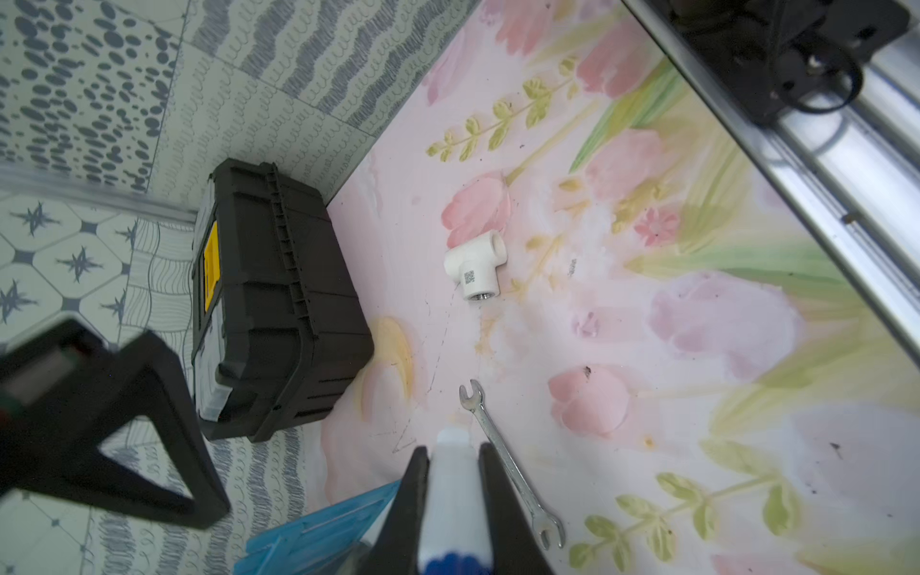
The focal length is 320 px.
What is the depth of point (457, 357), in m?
0.366
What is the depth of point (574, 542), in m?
0.257
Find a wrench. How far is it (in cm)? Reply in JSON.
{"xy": [544, 522], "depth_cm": 27.3}
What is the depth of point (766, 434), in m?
0.193
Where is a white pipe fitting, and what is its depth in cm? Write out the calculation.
Position in the image: (471, 262)
Edges: (467, 242), (493, 296)
Size in the image = √((493 - 467)² + (296 - 242)²) = 60 px
Physical size ≈ 5.8 cm
Depth = focal length × physical size / size in the image = 320 × 5.8 / 60 = 30.9 cm
